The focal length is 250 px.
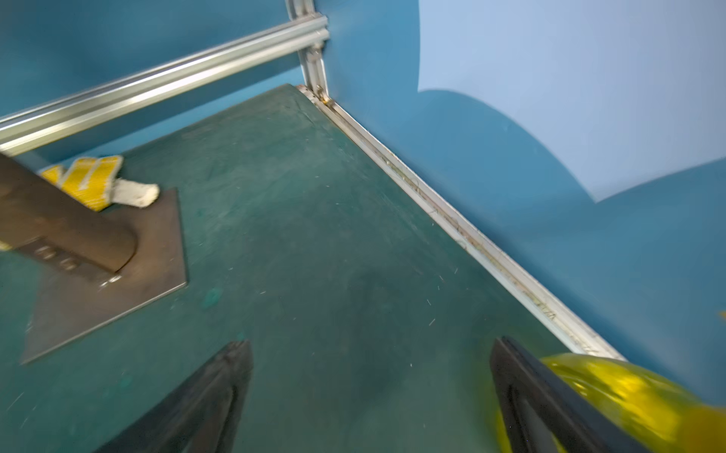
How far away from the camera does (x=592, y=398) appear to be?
5.13 inches

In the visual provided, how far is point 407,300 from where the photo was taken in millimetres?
256

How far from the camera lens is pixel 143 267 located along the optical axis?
0.28 meters

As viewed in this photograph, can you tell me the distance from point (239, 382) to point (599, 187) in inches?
9.87

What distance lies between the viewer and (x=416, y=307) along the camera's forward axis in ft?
0.82

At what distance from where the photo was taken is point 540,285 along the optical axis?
267 mm

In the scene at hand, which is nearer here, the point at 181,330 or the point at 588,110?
the point at 588,110

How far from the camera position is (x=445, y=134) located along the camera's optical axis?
30.0cm

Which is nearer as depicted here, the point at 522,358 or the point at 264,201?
the point at 522,358

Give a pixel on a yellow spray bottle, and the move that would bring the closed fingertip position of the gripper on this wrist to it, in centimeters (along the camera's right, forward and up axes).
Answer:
[628,392], offset (13.1, 3.0, -3.1)

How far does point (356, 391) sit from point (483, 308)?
0.14 metres

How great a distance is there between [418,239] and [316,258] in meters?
0.12

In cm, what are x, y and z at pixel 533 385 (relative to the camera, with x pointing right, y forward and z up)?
(5.0, 7.5, -4.6)

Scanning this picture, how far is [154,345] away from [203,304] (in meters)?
0.05

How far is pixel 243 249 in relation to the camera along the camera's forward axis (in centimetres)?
29.5

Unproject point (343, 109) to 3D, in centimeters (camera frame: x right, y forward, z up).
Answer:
(-3.5, 46.6, 18.4)

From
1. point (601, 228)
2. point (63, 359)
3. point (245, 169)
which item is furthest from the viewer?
point (245, 169)

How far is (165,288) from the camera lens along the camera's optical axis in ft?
0.88
